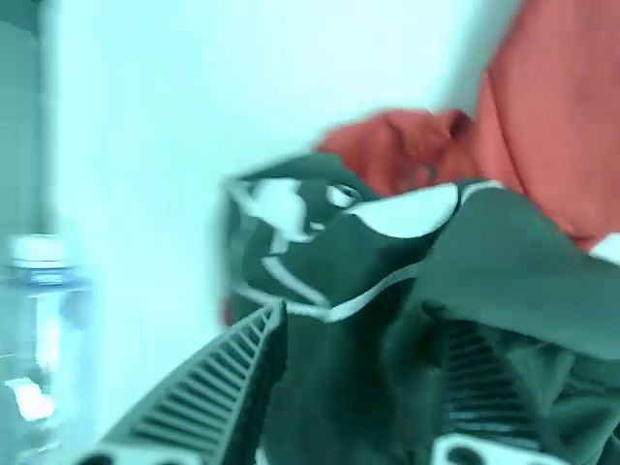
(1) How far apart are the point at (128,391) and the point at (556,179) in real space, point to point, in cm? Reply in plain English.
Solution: About 29.6 centimeters apart.
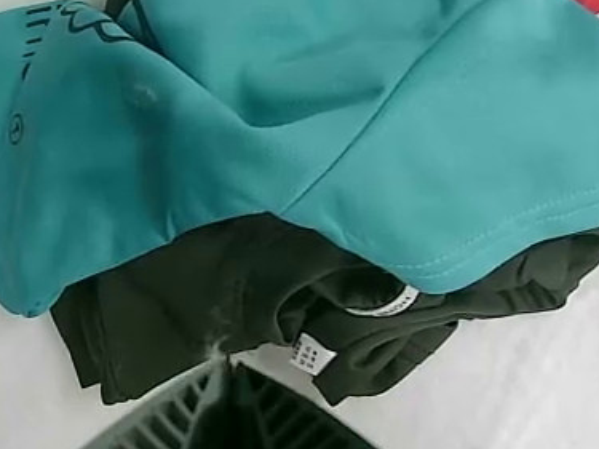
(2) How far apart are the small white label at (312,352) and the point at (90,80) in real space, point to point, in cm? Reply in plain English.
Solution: About 12.5 centimeters apart.
